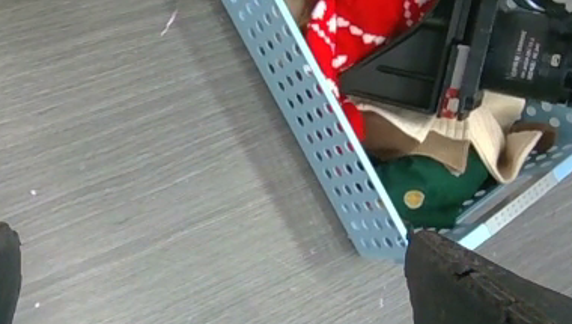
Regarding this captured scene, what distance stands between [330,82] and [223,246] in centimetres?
14.0

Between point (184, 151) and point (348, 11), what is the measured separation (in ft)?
0.497

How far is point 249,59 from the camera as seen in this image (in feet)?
1.650

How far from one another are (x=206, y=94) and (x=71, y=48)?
0.103m

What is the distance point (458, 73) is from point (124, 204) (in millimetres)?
239

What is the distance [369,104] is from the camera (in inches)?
18.62

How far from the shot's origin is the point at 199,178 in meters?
0.471

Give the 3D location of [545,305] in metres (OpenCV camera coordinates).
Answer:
(0.038, 0.021, 0.099)

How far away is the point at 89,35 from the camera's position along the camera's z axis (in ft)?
1.479

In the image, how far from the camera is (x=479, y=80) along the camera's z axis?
1.409 ft

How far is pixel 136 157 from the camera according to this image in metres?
0.452

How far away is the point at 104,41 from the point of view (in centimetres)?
45.5

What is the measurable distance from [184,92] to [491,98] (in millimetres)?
240

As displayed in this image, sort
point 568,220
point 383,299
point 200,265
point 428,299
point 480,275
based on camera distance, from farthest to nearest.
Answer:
point 568,220, point 383,299, point 200,265, point 428,299, point 480,275

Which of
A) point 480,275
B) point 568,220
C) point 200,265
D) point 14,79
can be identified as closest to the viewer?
point 480,275

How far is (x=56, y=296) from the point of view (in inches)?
16.28

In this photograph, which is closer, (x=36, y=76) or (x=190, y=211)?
(x=36, y=76)

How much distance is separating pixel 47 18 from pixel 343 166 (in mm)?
231

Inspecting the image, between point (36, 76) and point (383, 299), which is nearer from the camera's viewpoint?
point (36, 76)

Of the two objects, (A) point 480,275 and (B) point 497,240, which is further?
(B) point 497,240

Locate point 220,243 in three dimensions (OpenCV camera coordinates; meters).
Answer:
(-0.049, 0.059, 0.470)

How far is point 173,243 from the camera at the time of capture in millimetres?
455

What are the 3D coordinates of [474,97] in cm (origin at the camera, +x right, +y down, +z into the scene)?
(11.9, -4.2, 43.0)
